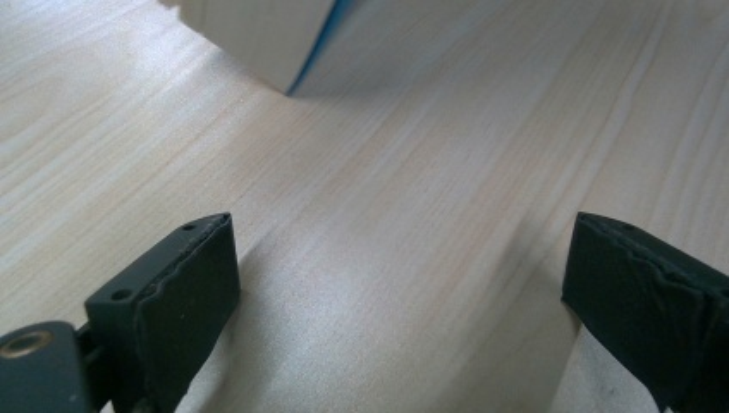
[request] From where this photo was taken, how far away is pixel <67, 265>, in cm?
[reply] 10.3
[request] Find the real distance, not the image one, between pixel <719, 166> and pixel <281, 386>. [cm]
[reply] 15.2
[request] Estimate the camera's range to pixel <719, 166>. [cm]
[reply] 12.2
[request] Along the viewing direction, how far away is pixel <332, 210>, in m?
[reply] 0.113
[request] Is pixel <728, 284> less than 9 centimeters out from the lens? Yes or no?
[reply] Yes
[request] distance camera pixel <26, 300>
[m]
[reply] 0.099
